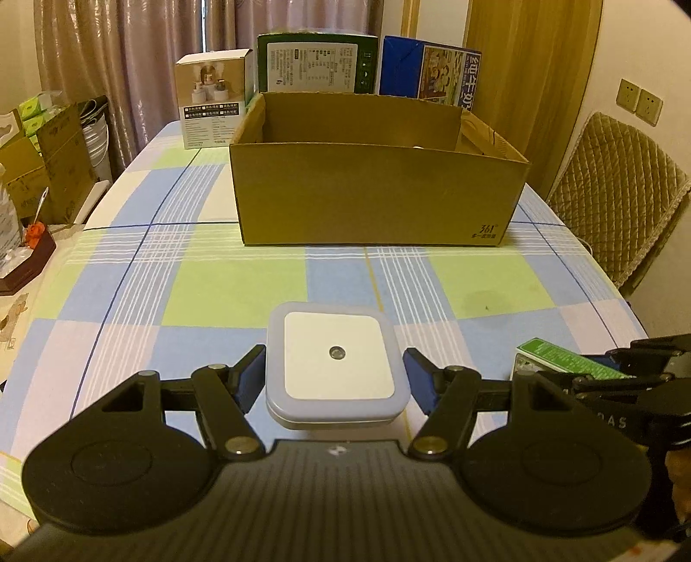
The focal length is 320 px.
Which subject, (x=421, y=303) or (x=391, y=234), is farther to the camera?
(x=391, y=234)

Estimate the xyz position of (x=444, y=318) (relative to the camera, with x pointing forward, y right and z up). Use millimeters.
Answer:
(312, 108, -45)

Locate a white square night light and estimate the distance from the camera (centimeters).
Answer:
(333, 361), 13.3 centimeters

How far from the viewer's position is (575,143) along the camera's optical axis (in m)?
0.759

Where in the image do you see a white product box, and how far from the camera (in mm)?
(214, 100), 504 mm

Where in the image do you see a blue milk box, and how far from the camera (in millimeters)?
(432, 71), 518 millimeters

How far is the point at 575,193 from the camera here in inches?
31.13

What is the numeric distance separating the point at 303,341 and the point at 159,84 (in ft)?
5.556

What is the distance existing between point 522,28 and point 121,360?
3.552 feet

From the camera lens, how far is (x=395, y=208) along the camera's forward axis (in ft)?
1.142

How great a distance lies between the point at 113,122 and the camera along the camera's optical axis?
1.210 m

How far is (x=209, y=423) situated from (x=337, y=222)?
30.8 cm

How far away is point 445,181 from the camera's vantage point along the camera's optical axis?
12.82 inches

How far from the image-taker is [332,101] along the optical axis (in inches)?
17.63

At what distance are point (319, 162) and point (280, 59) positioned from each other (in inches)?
11.73

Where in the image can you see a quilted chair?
(618, 195)

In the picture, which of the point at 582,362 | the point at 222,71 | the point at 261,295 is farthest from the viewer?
the point at 222,71

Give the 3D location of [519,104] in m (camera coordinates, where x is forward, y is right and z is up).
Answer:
(0.747, 0.542, 0.503)

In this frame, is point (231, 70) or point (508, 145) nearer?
point (508, 145)

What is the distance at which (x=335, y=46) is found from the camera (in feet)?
1.446

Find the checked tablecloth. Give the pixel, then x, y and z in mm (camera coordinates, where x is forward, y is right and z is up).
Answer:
(233,281), at (332, -110, -8)

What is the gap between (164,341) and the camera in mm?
269

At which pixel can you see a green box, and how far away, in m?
[315, 63], 0.459 m
